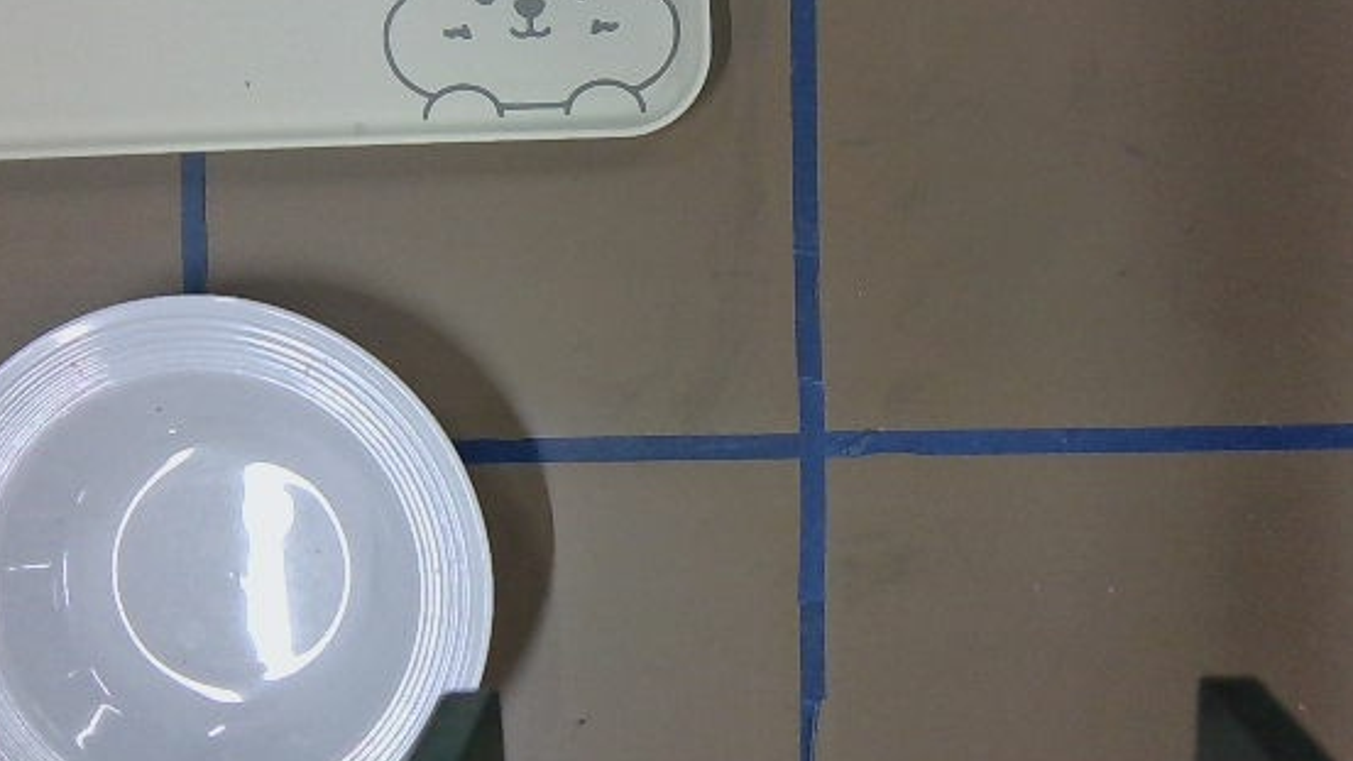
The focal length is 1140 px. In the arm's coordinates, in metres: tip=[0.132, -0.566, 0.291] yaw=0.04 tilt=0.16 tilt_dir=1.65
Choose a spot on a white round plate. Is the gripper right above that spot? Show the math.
White round plate: at (233, 568)
Going straight down, the gripper lands at: (798, 476)
Offset right in the picture ≈ -0.224 m
Offset up in the picture ≈ -0.031 m
Picture right, in the arm's axes = (cos(yaw), sin(yaw)) = (cos(0.04), sin(0.04)) = (0.999, 0.040)
Picture up, in the arm's axes = (-sin(yaw), cos(yaw)) = (-0.040, 0.999)
Move = offset right × picture right + offset up × picture up = -0.224 × (0.999, 0.040) + (-0.031) × (-0.040, 0.999) = (-0.223, -0.040) m
Target = tip + move = (0.132, -0.566) + (-0.223, -0.040) = (-0.091, -0.606) m
Length of the move = √((-0.223)² + (-0.040)²) = 0.227 m
Lined up (within 0.02 m)? 0.227 ≥ 0.02, so no
